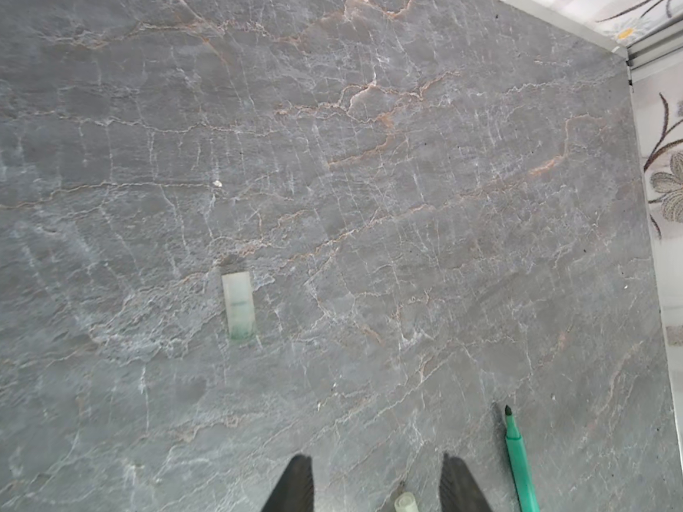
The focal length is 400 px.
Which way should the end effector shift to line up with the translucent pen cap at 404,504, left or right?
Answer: right
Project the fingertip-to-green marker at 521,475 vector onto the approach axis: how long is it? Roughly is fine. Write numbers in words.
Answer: one hundred sixty-four millimetres
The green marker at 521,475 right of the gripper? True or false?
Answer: true
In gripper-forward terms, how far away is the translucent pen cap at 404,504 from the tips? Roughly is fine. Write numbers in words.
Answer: one hundred sixteen millimetres
